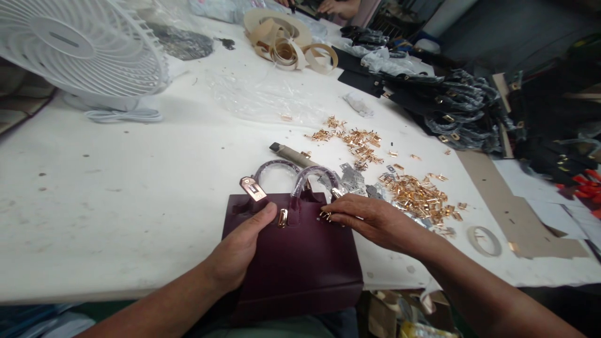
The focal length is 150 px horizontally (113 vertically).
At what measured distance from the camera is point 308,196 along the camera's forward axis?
0.968 feet

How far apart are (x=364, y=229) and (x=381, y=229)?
2.2 cm

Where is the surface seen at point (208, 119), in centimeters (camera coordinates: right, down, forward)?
(-21.9, -14.9, 33.1)

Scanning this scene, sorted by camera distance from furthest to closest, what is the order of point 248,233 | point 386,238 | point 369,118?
point 369,118 > point 386,238 > point 248,233

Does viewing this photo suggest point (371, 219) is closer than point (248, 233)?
No

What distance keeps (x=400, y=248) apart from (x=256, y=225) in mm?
182

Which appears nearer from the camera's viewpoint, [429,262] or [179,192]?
[429,262]

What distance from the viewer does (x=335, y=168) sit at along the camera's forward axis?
36.5 cm

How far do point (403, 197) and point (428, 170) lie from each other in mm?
205

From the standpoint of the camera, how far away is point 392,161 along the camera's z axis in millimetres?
439

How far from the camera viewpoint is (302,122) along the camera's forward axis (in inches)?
15.40

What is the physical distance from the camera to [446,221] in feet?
1.259

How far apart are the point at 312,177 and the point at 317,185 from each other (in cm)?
2.6

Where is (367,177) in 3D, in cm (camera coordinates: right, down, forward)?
(15.5, 2.7, 37.9)

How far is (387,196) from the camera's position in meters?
0.369

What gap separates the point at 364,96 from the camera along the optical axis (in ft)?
1.913

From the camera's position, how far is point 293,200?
23.0 centimetres

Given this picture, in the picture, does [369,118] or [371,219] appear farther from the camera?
[369,118]

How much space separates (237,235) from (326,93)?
0.591 m

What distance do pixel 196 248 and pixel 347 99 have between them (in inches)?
25.34

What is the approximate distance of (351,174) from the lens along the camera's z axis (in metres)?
0.367

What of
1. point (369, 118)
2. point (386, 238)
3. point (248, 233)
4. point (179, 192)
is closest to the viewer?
point (248, 233)

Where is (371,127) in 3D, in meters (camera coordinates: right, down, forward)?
(0.216, -0.186, 0.492)
